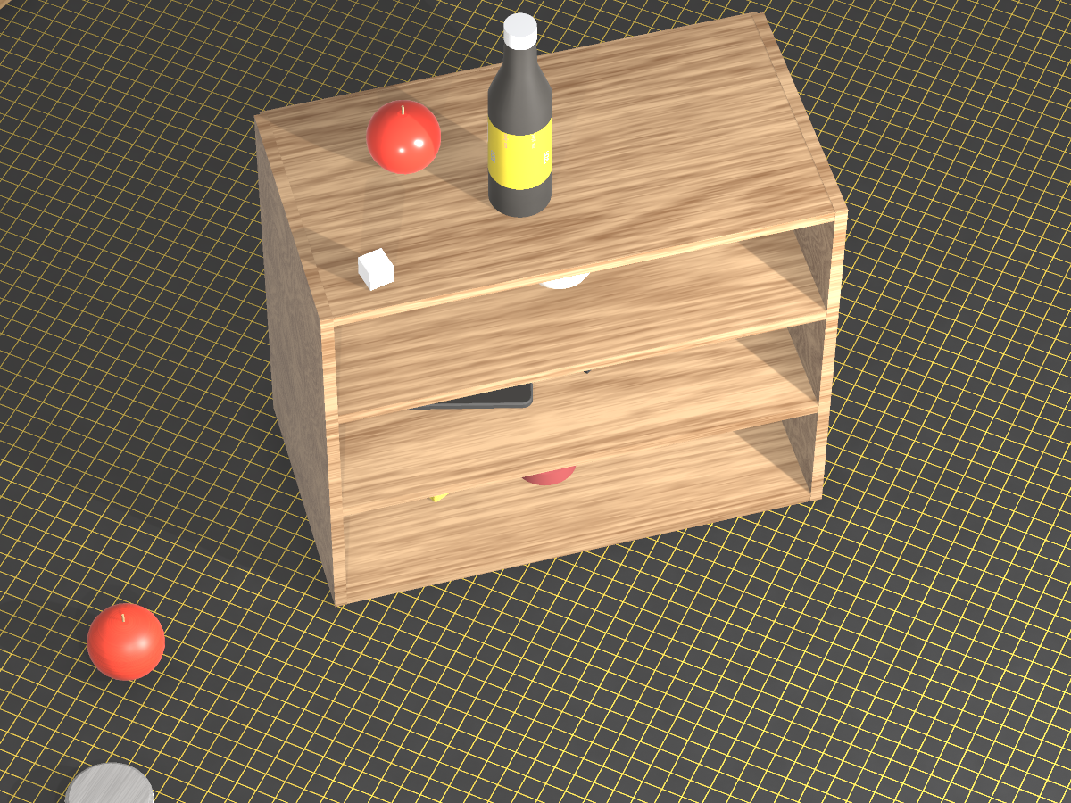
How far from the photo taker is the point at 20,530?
4499 mm

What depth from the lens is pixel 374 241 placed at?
415.0cm

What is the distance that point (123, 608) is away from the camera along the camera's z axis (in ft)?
14.292

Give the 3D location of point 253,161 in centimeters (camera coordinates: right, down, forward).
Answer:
(-30.6, -26.1, 481.3)

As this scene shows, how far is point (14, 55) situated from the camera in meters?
4.908

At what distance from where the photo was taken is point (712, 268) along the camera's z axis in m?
4.323

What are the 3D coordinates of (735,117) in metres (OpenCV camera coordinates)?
(0.192, -0.273, 4.250)

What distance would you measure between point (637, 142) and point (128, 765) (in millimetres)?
777

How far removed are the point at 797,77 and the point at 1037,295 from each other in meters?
0.397

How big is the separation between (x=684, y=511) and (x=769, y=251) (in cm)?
31.7

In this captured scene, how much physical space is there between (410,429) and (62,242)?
560mm

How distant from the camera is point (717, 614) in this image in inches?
174.72

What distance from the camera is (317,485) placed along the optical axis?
14.356ft

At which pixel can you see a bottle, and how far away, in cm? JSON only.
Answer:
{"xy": [519, 125], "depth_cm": 406.9}

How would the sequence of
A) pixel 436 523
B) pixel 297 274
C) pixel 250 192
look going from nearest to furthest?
pixel 297 274 → pixel 436 523 → pixel 250 192

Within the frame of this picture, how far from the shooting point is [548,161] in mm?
4131

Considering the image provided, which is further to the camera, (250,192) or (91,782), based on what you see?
(250,192)

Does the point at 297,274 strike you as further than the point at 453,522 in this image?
No
